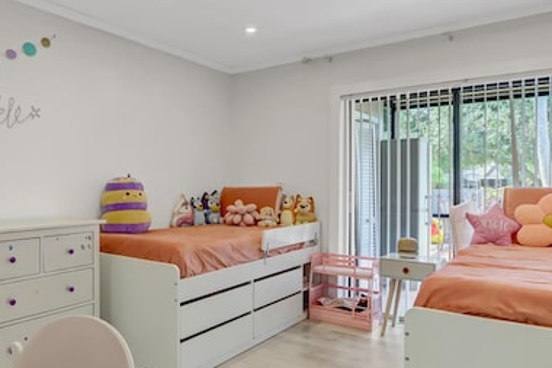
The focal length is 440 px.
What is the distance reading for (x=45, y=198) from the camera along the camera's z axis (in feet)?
8.99

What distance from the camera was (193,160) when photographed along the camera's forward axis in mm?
4051

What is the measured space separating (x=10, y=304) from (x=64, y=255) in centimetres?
38

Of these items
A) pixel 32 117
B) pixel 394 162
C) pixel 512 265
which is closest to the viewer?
pixel 512 265

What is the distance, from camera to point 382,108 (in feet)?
13.1

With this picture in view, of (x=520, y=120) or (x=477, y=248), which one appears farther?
(x=520, y=120)

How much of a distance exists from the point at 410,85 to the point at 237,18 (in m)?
1.49

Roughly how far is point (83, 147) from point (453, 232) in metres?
2.65

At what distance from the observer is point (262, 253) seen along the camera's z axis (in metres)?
3.24

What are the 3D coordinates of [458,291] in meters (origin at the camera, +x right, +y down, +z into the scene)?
(0.64, 0.39, 1.69)

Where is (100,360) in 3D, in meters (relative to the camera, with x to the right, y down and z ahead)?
(-0.38, 0.38, 0.90)

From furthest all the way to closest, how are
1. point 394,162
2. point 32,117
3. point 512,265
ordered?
point 394,162 → point 32,117 → point 512,265

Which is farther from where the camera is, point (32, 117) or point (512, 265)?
point (32, 117)

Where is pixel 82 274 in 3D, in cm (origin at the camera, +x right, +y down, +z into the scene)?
(-116, 54, 249)

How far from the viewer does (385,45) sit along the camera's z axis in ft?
12.4

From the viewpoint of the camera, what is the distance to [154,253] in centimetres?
260

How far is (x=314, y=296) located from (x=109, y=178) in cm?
201

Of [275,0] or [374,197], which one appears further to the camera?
[374,197]

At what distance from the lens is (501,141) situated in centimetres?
348

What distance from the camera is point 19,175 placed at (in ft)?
8.48

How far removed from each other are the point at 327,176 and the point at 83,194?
211 cm

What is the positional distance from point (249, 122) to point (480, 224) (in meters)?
2.34

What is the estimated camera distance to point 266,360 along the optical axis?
9.44 feet
